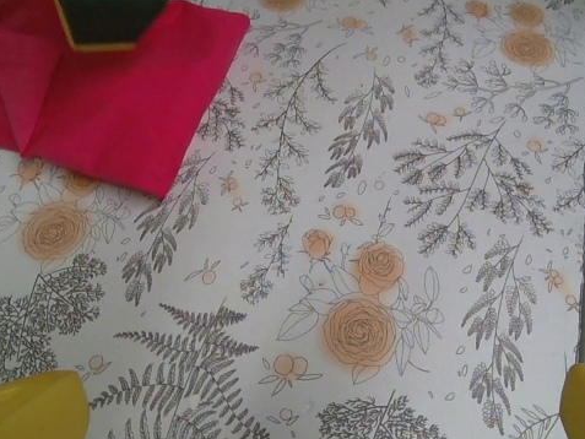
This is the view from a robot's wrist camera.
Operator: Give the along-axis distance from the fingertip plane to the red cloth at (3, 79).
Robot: 268 millimetres
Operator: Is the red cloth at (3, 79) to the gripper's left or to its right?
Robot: left
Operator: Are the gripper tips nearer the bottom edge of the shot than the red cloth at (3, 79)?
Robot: yes
